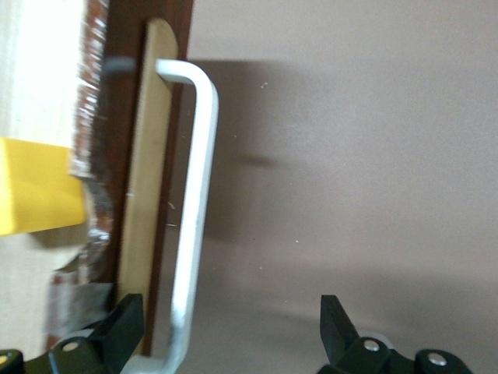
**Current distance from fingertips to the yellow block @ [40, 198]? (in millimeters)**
121

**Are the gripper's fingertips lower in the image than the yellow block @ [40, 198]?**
yes

